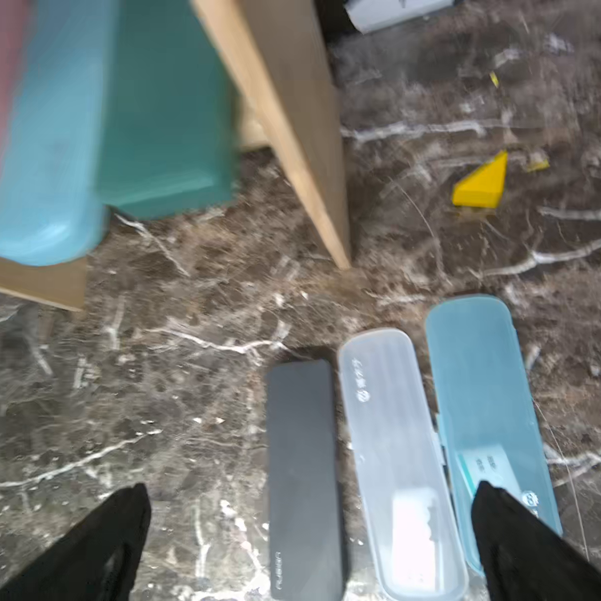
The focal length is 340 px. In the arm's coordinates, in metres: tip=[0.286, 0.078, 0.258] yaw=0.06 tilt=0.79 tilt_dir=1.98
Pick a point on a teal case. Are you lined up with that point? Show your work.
Teal case: pixel (489, 430)
Where the gripper would land if lowered vertically: (390, 438)
Gap right in the picture ~ 0.084 m
Gap up in the picture ~ 0.009 m
Picture right, in the arm's axes = (cos(yaw), sin(yaw)) = (cos(0.06), sin(0.06)) = (0.998, 0.060)
Picture up, in the arm's axes = (-sin(yaw), cos(yaw)) = (-0.060, 0.998)
Move = gap right * picture right + gap up * picture up = 0.084 * (0.998, 0.060) + 0.009 * (-0.060, 0.998) = (0.083, 0.014) m
New position = tip + move = (0.286, 0.078) + (0.083, 0.014) = (0.369, 0.092) m
Distance to move = sqrt(0.083**2 + 0.014**2) = 0.084 m
Lined up (within 0.02 m)? 0.084 >= 0.02, so no
